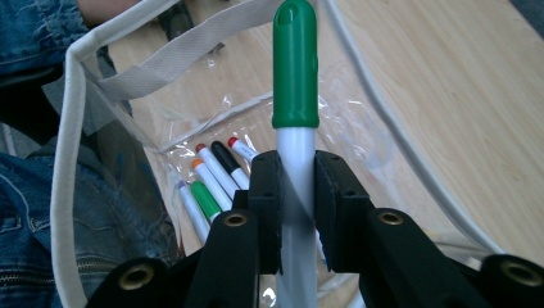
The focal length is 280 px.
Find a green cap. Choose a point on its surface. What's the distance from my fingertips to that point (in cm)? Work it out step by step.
Where the fingertips would meet: pixel (293, 170), depth ≈ 11.2 cm
Green cap: pixel (295, 66), depth ≈ 10.7 cm
Ahead = object depth - fingertip depth = 10.7 - 11.2 = -0.5 cm
Right of the fingertips ≈ 0.1 cm
Down from the fingertips ≈ -4.0 cm
Distance = sqrt(ahead^2 + right^2 + down^2) = sqrt((-0.5)^2 + 0.1^2 + (-4.0)^2) = 4.0 cm
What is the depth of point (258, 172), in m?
0.090
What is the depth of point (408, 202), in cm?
34.5
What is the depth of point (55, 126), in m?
0.458
